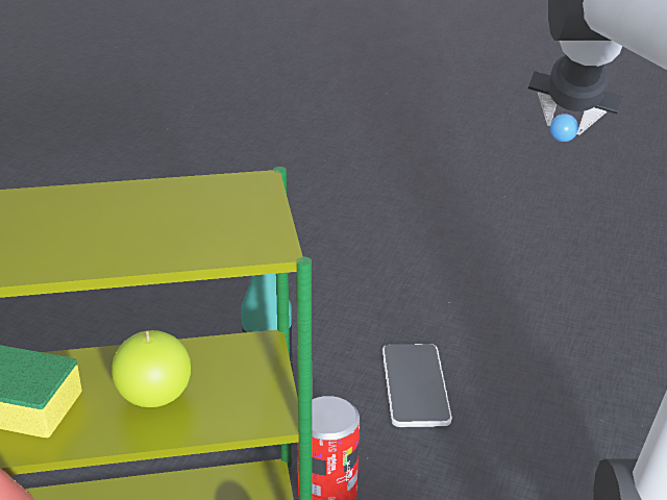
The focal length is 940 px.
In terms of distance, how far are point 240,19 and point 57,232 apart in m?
1.696

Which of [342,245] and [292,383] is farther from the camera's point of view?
[342,245]

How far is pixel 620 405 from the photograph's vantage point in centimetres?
118.6

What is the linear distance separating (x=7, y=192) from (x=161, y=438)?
0.856ft

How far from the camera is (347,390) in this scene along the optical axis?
3.952 ft

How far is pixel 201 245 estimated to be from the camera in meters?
0.772

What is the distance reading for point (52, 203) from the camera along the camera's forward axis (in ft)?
2.711

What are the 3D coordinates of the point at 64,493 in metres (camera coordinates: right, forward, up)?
(-0.299, 1.041, -0.270)

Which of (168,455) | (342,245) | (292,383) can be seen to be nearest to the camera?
(168,455)

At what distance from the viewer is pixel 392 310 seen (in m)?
1.348

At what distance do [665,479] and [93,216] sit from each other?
0.521m

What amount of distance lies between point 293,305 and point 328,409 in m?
0.376

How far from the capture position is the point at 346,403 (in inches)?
39.51

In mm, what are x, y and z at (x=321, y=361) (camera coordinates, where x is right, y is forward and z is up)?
(-16, 1251, -149)

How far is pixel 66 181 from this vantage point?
5.442 feet

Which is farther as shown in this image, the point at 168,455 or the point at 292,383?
the point at 292,383

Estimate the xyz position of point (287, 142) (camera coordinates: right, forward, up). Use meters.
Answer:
(-0.089, 1.800, 0.207)

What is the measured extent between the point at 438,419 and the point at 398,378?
0.087 metres

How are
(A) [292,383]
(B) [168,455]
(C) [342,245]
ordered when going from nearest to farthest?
(B) [168,455]
(A) [292,383]
(C) [342,245]

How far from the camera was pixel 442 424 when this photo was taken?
114.7 cm

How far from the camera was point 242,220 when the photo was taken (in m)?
0.806

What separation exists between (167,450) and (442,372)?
48.4cm
